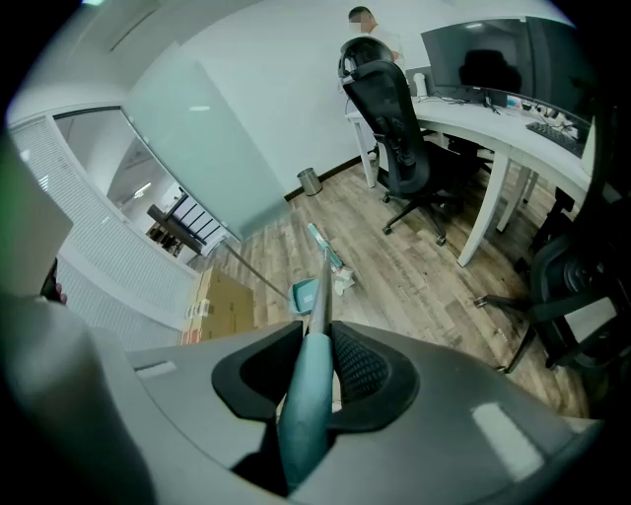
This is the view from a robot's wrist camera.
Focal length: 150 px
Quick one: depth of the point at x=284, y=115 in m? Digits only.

1.32

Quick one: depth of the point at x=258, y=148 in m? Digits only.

1.48

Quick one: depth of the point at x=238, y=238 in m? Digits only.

1.90

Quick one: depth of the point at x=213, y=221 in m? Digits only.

2.09

